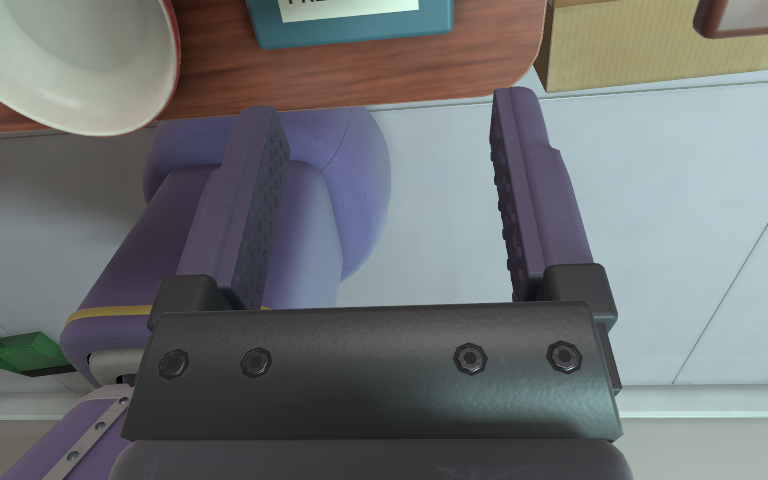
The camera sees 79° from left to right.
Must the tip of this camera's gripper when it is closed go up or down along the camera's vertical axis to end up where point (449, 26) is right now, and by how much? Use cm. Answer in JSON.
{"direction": "up", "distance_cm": 6.2}

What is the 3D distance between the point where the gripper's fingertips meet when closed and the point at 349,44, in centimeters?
11.6

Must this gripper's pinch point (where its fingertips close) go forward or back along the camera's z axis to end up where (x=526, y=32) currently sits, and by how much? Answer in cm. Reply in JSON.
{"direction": "forward", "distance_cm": 9.0}

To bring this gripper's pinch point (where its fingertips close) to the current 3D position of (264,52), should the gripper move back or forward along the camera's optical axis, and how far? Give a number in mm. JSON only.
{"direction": "forward", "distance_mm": 102}

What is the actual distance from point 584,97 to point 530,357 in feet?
2.84

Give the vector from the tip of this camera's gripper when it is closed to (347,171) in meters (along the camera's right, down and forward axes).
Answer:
(-0.057, -0.074, 0.594)

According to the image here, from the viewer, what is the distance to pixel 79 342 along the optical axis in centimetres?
49.5

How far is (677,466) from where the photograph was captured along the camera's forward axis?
4.191 ft

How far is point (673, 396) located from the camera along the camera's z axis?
1407 millimetres

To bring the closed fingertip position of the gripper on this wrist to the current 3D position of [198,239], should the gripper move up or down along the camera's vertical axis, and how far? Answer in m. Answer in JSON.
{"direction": "down", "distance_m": 0.032}

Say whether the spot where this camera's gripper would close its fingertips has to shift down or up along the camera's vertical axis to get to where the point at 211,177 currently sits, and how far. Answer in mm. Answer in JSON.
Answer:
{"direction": "down", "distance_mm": 18}

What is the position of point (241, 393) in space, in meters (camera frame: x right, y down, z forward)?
(-0.021, 0.022, 0.067)

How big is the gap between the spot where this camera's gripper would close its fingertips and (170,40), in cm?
14.0

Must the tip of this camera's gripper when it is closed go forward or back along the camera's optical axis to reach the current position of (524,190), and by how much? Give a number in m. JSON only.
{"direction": "back", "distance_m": 0.030}

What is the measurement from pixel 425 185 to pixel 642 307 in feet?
2.25

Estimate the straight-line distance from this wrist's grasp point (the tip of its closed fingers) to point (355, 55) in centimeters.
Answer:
11.7

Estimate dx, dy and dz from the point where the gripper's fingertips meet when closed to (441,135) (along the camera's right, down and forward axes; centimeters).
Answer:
(10.9, -16.6, 75.8)

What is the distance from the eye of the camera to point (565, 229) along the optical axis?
0.291 feet

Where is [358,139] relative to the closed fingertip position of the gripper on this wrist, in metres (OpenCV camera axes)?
(-0.041, -0.129, 0.619)

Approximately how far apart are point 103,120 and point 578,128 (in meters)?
0.82
